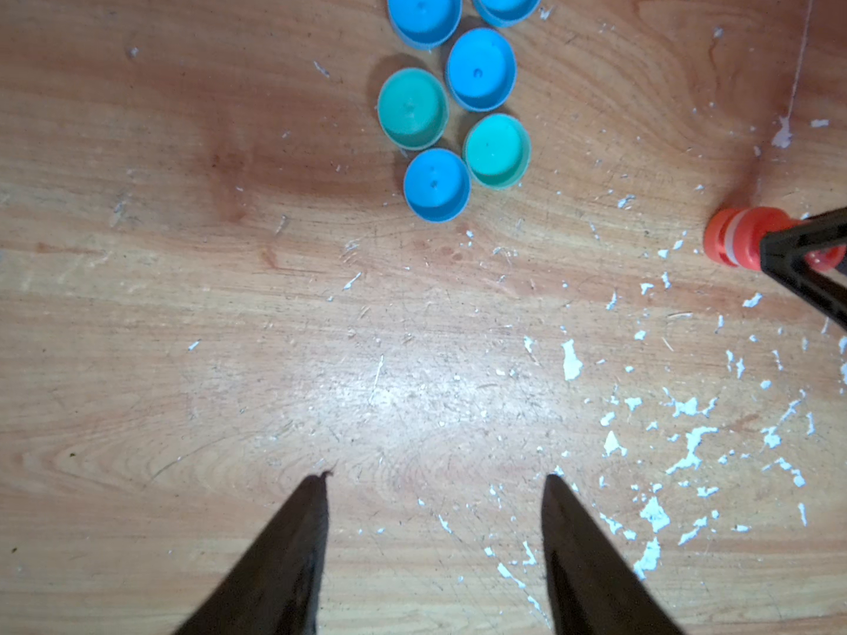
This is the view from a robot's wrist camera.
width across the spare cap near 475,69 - 3 centimeters
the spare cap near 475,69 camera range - 15 centimeters
